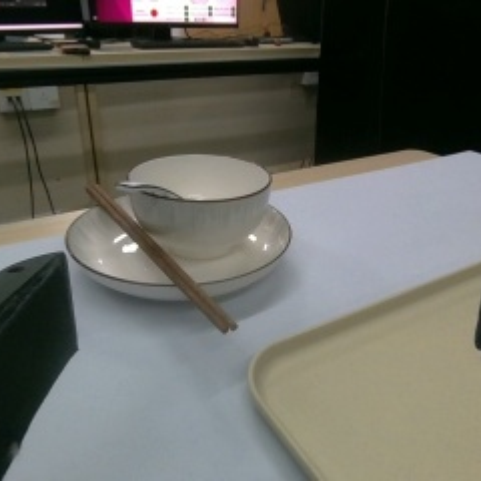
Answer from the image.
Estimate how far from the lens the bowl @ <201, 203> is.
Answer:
12.0 in
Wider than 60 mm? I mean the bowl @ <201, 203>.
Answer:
yes
